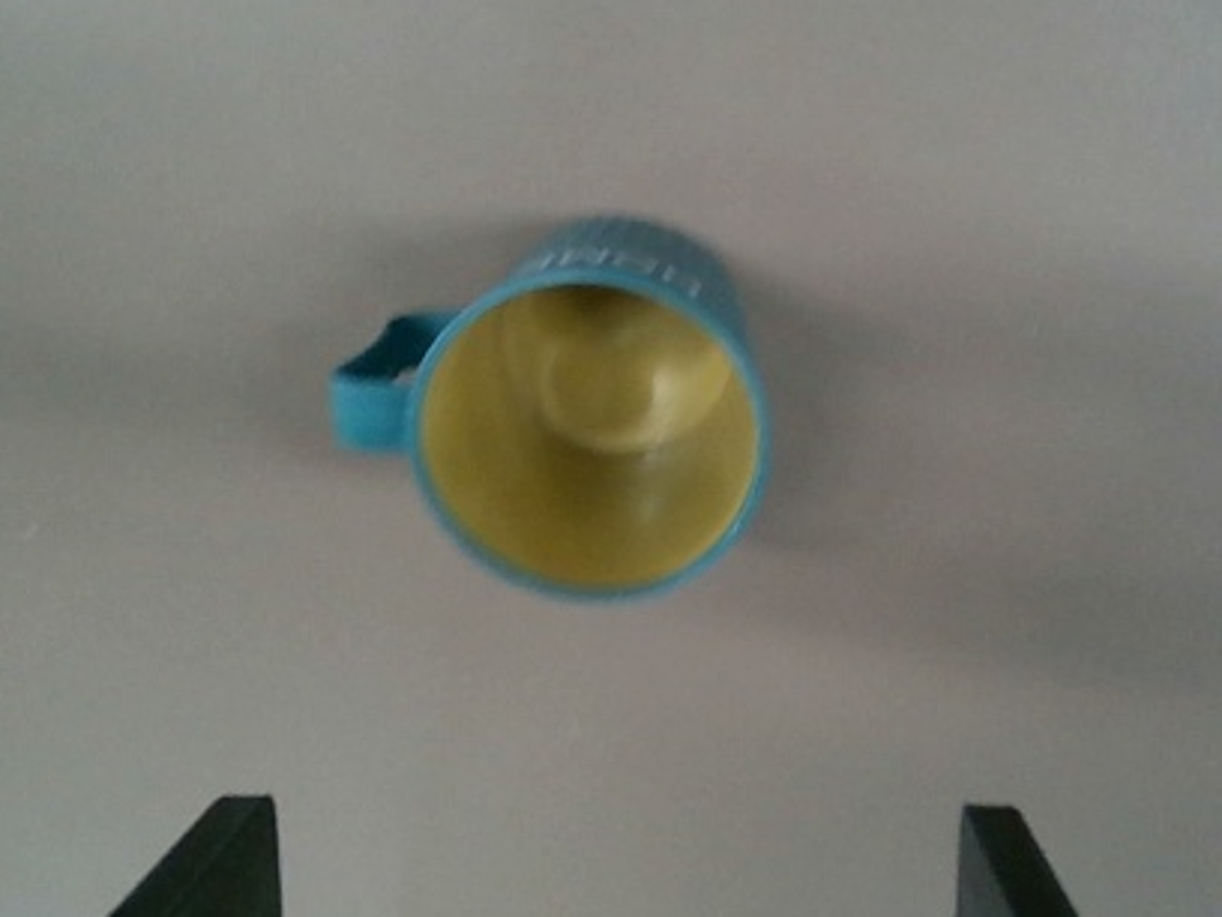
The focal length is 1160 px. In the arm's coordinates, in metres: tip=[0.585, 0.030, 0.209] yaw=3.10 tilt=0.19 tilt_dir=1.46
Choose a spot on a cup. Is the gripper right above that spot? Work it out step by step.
Cup: at (582, 424)
Going straight down, the gripper lands at: (672, 400)
Error right in the picture ≈ -0.028 m
Error up in the picture ≈ -0.008 m
Picture right, in the arm's axes = (cos(yaw), sin(yaw)) = (cos(3.10), sin(3.10)) = (-0.999, 0.042)
Picture up, in the arm's axes = (-sin(yaw), cos(yaw)) = (-0.042, -0.999)
Move = error right × picture right + error up × picture up = -0.028 × (-0.999, 0.042) + (-0.008) × (-0.042, -0.999) = (0.028, 0.007) m
Goal = tip + move = (0.585, 0.030) + (0.028, 0.007) = (0.613, 0.037) m
Distance to move = √(0.028² + 0.007²) = 0.029 m
Lined up (within 0.02 m)? 0.029 ≥ 0.02, so no
